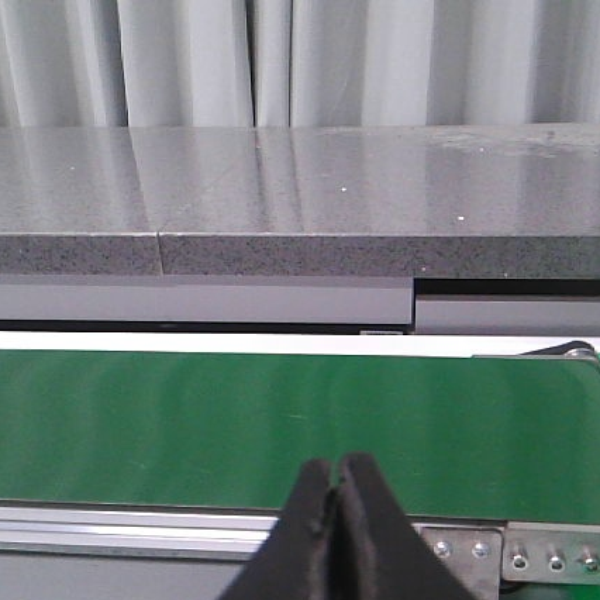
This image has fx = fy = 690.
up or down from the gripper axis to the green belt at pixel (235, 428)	Down.
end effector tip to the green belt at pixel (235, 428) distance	10.0 in.
